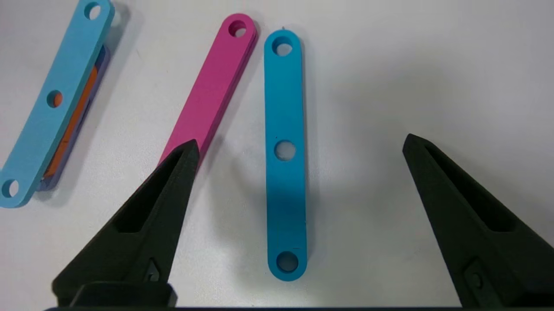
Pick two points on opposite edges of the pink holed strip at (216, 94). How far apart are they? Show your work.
Physical size ≈ 1.9 cm
Opposite edges: (194, 84), (229, 101)
Size in pixels = √((229 - 194)² + (101 - 84)²) = 39 px
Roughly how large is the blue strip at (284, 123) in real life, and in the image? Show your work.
Physical size ≈ 11.7 cm
Opposite edges: (283, 29), (287, 280)
Size in pixels = √((287 - 283)² + (280 - 29)²) = 251 px
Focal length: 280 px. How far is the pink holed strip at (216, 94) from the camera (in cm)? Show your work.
Distance = focal length × physical size / size in pixels = 280 × 1.9 / 39 = 13.6 cm
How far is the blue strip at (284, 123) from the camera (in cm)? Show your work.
Distance = focal length × physical size / size in pixels = 280 × 11.7 / 251 = 13.1 cm
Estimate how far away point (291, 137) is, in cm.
13.1
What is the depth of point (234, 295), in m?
0.133
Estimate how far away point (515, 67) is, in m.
0.128
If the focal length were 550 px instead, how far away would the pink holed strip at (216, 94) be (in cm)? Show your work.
Distance = focal length × physical size / size in pixels = 550 × 1.9 / 39 = 26.8 cm
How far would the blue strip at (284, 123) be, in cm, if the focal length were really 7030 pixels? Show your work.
Distance = focal length × physical size / size in pixels = 7030 × 11.7 / 251 = 327.7 cm
